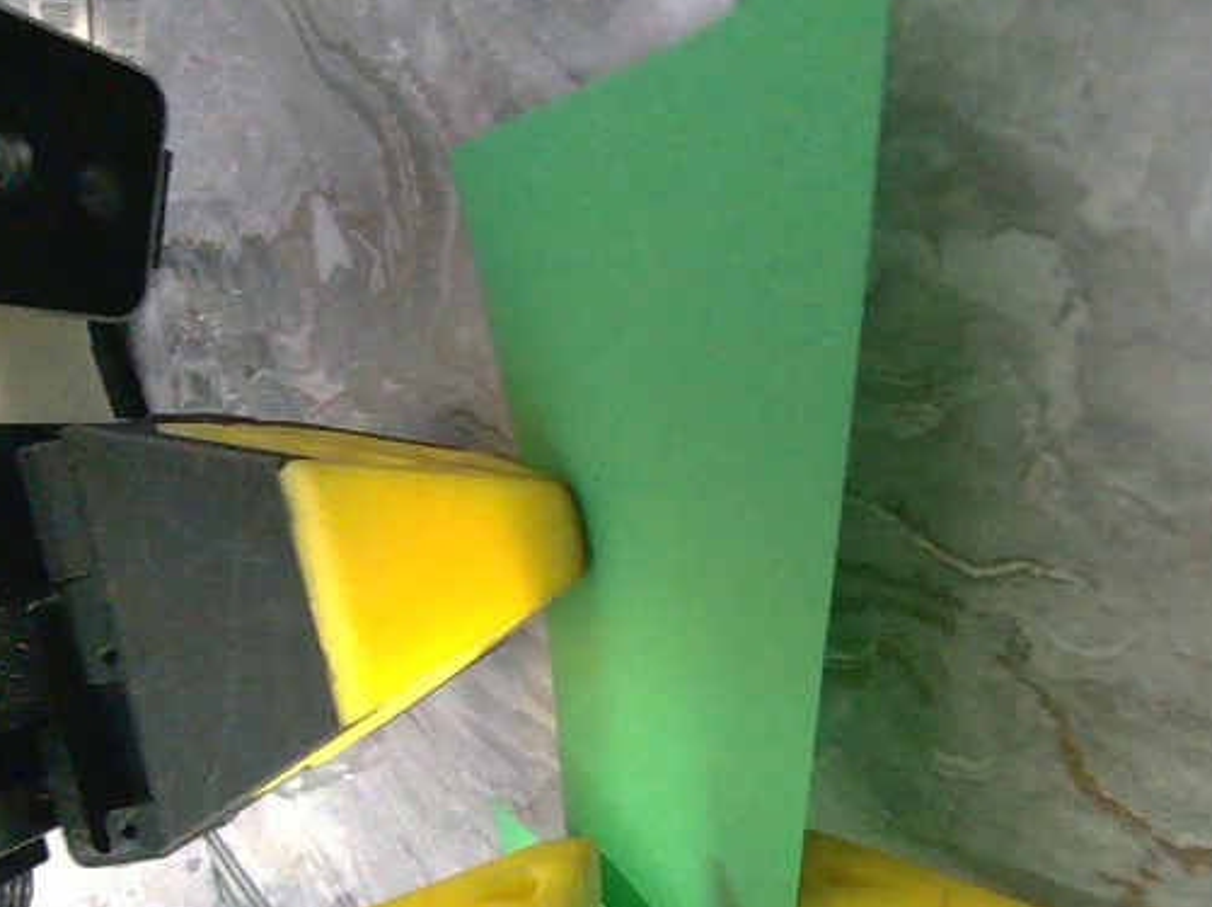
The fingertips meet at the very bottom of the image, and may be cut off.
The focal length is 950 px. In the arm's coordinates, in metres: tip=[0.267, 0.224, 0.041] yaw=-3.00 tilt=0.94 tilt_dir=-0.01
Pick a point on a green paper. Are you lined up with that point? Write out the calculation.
Green paper: at (671, 223)
Where the gripper would land if it went straight down: (868, 782)
Offset right in the picture ≈ -0.017 m
Offset up in the picture ≈ 0.062 m
Picture right, in the arm's axes = (cos(yaw), sin(yaw)) = (cos(-3.00), sin(-3.00)) = (-0.990, -0.141)
Picture up, in the arm's axes = (-sin(yaw), cos(yaw)) = (0.141, -0.990)
Move = offset right × picture right + offset up × picture up = -0.017 × (-0.990, -0.141) + 0.062 × (0.141, -0.990) = (0.026, -0.059) m
Goal = tip + move = (0.267, 0.224) + (0.026, -0.059) = (0.293, 0.165) m
Distance to move = √(0.026² + (-0.059)²) = 0.064 m
Lined up (within 0.02 m)? 0.064 ≥ 0.02, so no
